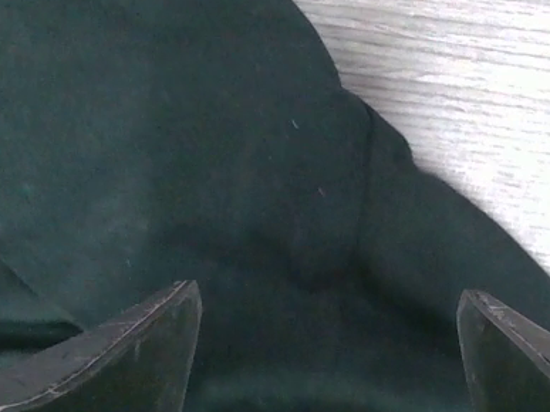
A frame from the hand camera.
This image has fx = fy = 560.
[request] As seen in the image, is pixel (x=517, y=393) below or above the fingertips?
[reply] below
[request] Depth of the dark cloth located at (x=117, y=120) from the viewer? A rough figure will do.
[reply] 181 millimetres
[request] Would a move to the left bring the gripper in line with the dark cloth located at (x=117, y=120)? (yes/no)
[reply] yes
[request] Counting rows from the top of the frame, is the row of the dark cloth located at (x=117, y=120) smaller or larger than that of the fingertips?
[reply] smaller
